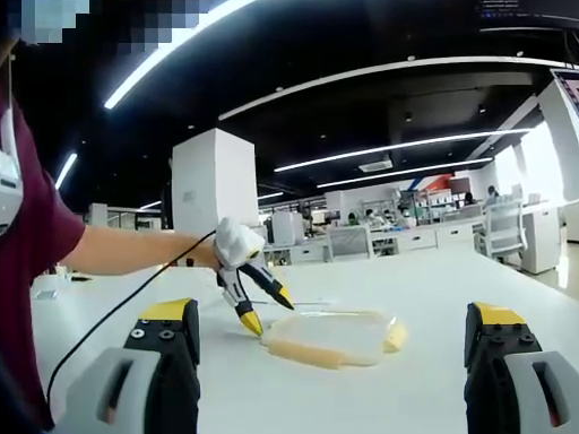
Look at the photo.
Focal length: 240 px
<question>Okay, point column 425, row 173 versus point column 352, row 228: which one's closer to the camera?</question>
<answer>Point column 352, row 228.</answer>
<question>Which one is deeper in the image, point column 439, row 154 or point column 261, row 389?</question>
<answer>Point column 439, row 154.</answer>
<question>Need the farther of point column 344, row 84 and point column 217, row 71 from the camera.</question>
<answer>Point column 344, row 84.</answer>
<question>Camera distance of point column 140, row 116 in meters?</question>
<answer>2.91 metres.</answer>
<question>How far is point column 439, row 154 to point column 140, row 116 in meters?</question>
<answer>6.41 metres.</answer>
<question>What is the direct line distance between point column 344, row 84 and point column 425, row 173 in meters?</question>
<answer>3.63 metres.</answer>
